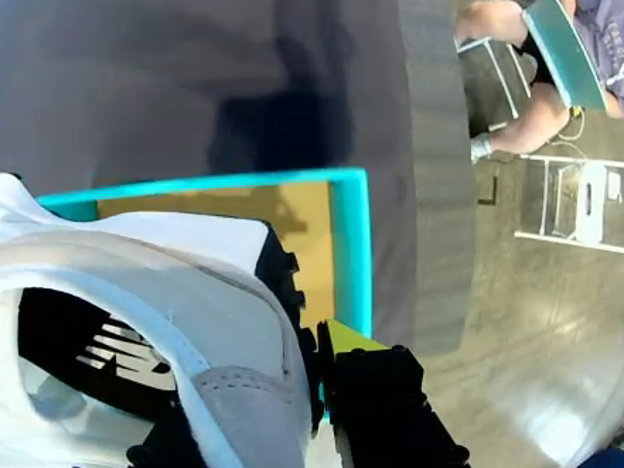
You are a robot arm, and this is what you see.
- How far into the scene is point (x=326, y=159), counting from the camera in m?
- 0.407 m.
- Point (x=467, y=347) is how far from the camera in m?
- 1.459 m.
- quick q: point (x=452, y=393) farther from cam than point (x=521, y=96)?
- Yep.
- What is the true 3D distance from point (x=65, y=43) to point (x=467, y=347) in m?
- 2.007 m.
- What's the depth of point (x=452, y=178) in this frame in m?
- 0.441 m.
